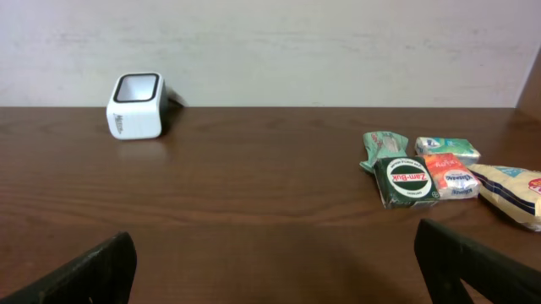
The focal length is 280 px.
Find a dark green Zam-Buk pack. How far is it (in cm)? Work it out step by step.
Pixel: (407, 185)
Edge pixels: (378, 184), (432, 180)
Span in the image = √((432 − 378)² + (184 − 180)²) = 54 px
Real span ≈ 6.5 cm
Distance = focal length × real span / span in the image = 280 × 6.5 / 54 = 33.7 cm
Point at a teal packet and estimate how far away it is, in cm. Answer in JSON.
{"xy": [385, 143], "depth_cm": 41.7}
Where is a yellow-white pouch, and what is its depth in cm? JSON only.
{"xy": [510, 184], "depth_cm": 30.8}
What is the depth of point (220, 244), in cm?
29.7
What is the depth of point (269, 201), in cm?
35.5
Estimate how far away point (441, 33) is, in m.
0.529
